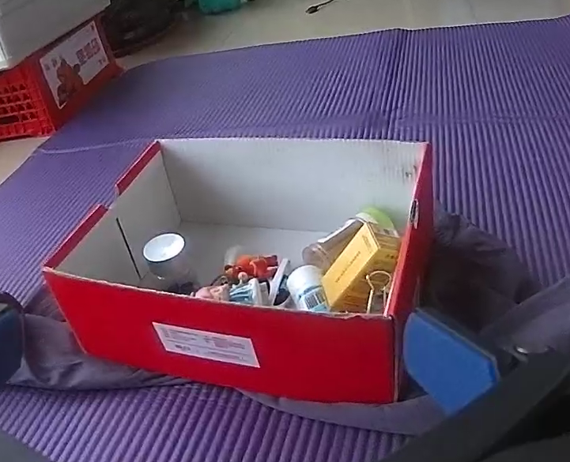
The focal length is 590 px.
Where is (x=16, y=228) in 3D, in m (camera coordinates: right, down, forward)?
(-0.372, 0.002, 0.764)

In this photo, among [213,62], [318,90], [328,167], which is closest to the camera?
[328,167]

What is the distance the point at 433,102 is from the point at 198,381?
0.566m

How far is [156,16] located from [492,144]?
3.703 ft

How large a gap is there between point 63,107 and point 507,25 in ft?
2.998

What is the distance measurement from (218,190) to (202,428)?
10.37 inches

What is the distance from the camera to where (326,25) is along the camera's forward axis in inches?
52.01

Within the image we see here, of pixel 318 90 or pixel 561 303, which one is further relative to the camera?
pixel 318 90

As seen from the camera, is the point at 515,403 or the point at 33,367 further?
the point at 33,367

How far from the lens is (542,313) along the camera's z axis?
41.3cm

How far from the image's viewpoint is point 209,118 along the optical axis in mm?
959

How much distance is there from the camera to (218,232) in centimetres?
63.7

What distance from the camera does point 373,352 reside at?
379 millimetres

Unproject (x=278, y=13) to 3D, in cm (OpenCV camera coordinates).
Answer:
(-1.0, -58.1, 150.4)

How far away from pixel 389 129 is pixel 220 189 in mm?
303

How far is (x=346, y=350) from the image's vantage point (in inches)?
15.16

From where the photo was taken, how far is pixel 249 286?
0.497 meters

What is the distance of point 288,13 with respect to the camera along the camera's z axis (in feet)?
4.793

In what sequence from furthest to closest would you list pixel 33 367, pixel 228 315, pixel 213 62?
pixel 213 62, pixel 33 367, pixel 228 315

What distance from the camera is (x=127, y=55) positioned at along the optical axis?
1442 millimetres

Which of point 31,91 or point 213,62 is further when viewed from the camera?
point 213,62

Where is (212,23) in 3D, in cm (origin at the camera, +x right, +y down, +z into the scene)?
(-19.6, -57.5, 155.5)

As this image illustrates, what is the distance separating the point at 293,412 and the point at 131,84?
946 millimetres
